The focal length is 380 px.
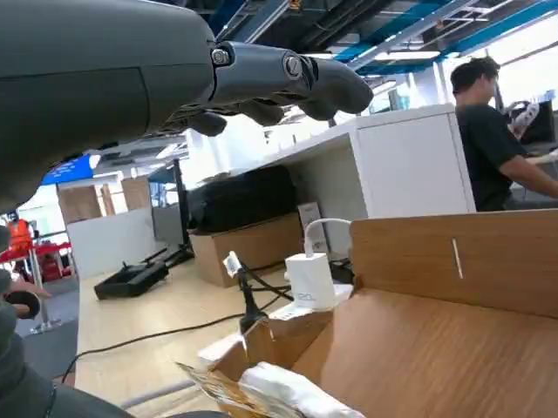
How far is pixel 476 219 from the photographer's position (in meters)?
0.241

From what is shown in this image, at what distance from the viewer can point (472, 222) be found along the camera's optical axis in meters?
0.244

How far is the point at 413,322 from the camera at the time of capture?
0.893ft

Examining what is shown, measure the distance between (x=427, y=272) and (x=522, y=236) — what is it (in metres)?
0.072

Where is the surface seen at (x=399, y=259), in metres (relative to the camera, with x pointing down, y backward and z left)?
(0.040, -0.296, -0.095)

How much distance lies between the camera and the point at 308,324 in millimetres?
308

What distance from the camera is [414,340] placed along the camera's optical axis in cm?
25.8

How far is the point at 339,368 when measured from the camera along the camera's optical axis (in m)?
0.269

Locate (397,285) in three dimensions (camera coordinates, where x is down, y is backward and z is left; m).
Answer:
(0.062, -0.306, -0.096)

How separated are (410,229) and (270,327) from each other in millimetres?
131

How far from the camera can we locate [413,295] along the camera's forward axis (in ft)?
0.971

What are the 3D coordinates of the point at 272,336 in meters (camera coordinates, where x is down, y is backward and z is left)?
(0.100, -0.292, 0.005)

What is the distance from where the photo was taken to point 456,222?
0.252 metres

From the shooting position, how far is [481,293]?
0.832 feet
